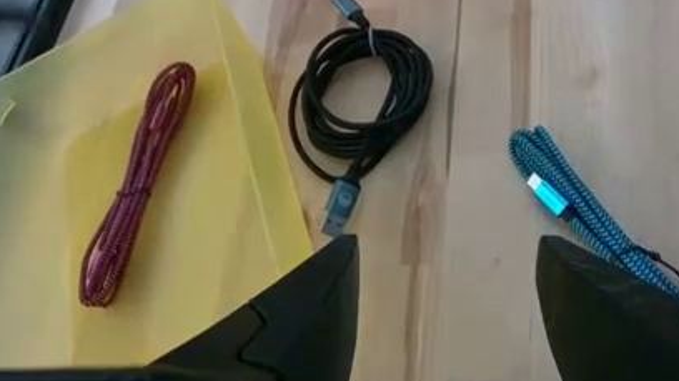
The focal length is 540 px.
**How far back from the lens is the surface at 145,10?
A: 65.2 inches
B: 140.1 inches
C: 14.1 inches
D: 30.3 inches**
C

**Estimate the camera's range to the surface at 185,293.
A: 3.2 inches
B: 13.3 inches
C: 6.5 inches**
B

**So how far away from us is the surface at 147,163 in this picture?
A: 58.9 inches
B: 7.4 inches
C: 14.7 inches
D: 29.4 inches**
C

**Please tell me whether the surface at 485,79 or the surface at 325,328 is farther from the camera.
A: the surface at 325,328
B: the surface at 485,79**
B

**Camera-to-surface at 523,195 range?
A: 25.2 inches
B: 16.5 inches
C: 10.8 inches**
C

**I'd like the distance from the camera to the surface at 443,150.
A: 5.7 inches
B: 11.9 inches**
B

**Please compute the straight-line distance between the surface at 145,10 and the surface at 443,150.
A: 13.7 inches
B: 8.4 inches**
B

